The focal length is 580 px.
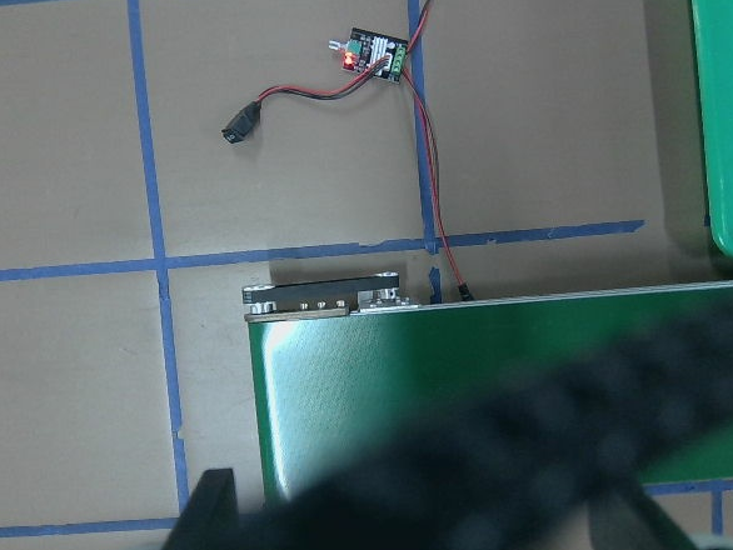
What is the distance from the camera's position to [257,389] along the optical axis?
1.471ft

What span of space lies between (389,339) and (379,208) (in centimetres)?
12.4

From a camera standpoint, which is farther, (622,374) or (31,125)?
(31,125)

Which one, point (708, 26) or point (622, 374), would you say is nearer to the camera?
point (622, 374)

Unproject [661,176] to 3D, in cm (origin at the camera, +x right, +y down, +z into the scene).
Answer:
(25.3, -8.4, 49.9)

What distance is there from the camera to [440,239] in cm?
50.6

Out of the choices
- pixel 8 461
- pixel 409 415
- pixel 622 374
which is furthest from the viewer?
pixel 8 461

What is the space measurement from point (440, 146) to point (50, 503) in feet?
1.566

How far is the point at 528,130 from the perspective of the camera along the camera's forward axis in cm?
49.8

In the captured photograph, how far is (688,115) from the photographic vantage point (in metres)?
0.495

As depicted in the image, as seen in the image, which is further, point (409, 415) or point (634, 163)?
point (634, 163)

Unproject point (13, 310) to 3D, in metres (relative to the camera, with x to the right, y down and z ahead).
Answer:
(-0.316, 0.032, 0.515)

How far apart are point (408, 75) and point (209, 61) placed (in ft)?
0.561

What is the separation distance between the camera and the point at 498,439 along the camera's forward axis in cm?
13.6

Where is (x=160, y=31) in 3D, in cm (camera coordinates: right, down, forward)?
(-17.7, -20.9, 49.5)

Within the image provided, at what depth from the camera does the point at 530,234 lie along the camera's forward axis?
505 mm

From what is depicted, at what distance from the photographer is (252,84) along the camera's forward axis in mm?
497

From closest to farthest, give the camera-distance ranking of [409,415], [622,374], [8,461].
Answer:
[622,374] < [409,415] < [8,461]

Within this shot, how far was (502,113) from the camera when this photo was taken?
497mm

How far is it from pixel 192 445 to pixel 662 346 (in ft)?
1.461

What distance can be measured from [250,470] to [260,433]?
0.092 m

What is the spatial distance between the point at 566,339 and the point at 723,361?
0.833 feet

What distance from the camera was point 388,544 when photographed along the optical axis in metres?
0.118
